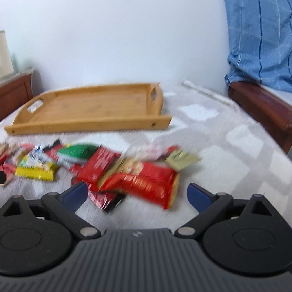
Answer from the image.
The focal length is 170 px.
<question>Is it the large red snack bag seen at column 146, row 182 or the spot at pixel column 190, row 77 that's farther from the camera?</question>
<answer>The farther one is the spot at pixel column 190, row 77.</answer>
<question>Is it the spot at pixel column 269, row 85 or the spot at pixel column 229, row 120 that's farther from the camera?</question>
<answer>The farther one is the spot at pixel column 269, row 85.</answer>
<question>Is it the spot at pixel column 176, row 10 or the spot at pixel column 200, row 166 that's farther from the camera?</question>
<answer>The farther one is the spot at pixel column 176, row 10.</answer>
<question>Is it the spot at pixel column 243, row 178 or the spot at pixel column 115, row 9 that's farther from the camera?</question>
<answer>The farther one is the spot at pixel column 115, row 9.</answer>
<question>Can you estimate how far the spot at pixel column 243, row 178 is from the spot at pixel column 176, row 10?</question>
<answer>It comes to 677 mm.</answer>
